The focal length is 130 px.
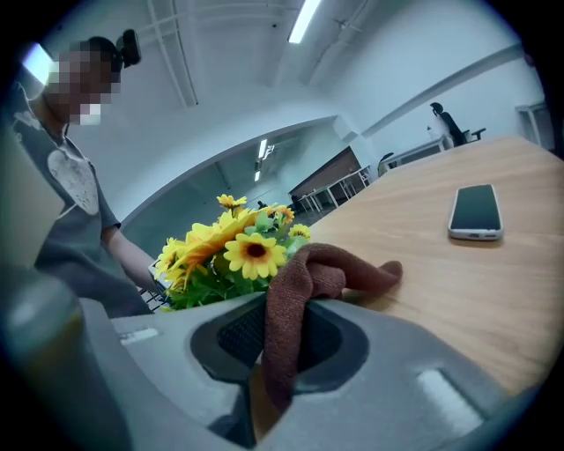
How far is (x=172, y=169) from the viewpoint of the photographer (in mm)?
1664

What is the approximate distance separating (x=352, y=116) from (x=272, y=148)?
8.488ft

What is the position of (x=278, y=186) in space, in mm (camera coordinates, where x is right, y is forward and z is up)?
(-270, 6092, 1872)

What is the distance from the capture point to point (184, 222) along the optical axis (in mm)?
4983

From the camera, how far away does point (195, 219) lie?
5.327 m

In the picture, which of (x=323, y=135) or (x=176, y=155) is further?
(x=323, y=135)

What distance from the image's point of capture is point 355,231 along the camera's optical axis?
1.031 ft

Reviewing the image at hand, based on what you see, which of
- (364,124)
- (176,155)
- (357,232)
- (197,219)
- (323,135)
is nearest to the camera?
(357,232)

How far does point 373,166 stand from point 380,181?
2801 millimetres

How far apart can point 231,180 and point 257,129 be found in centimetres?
417.2

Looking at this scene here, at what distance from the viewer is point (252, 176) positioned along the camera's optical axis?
231.45 inches

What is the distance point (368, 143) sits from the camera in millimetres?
2486

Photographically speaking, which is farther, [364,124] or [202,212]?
[202,212]

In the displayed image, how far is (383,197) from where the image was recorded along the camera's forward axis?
0.398 meters

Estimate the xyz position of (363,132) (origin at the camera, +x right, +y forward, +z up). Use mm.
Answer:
(1834, 2412, 2155)

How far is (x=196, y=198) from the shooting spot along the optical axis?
5287 mm

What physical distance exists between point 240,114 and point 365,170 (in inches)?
115.17
